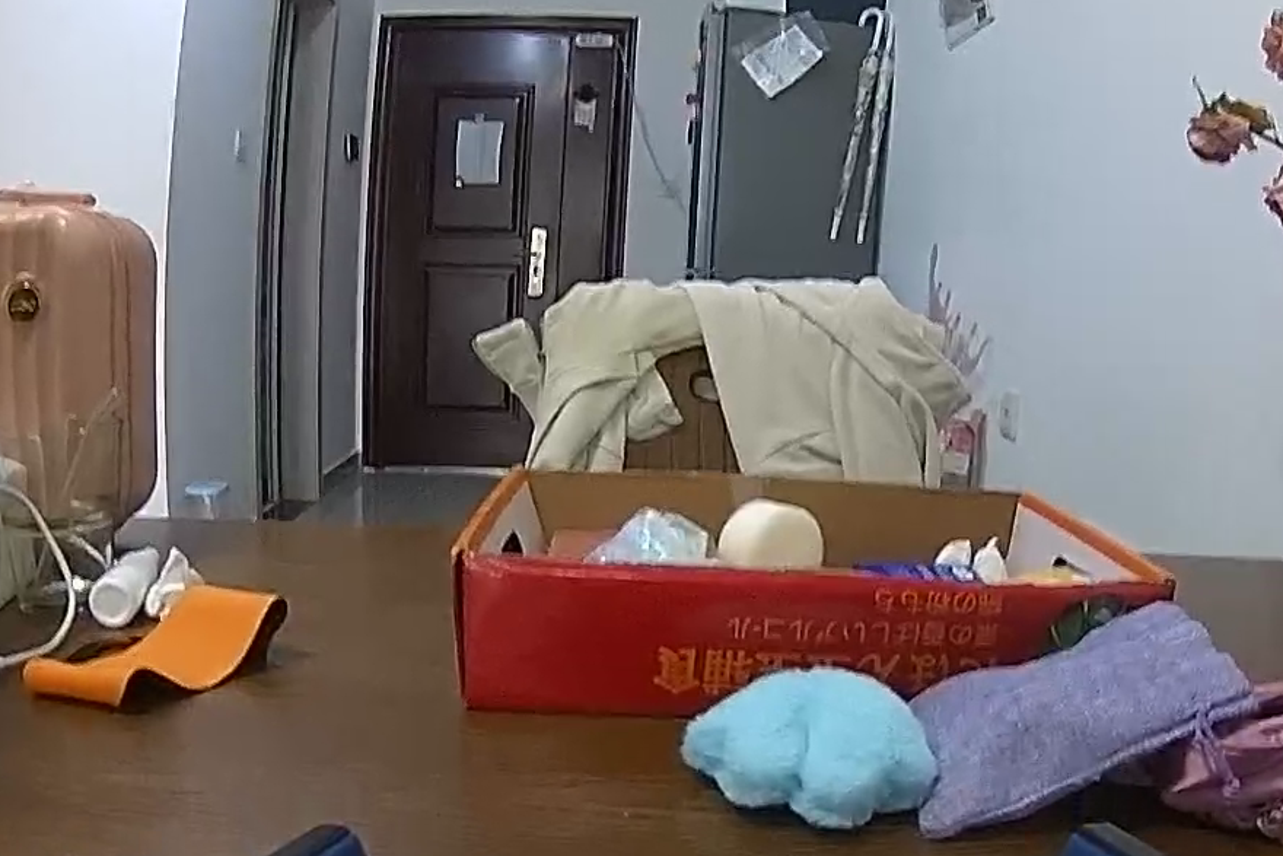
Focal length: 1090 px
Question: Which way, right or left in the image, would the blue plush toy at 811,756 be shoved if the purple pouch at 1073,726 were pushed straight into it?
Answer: left

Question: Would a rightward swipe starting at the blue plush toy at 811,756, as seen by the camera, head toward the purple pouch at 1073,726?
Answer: yes

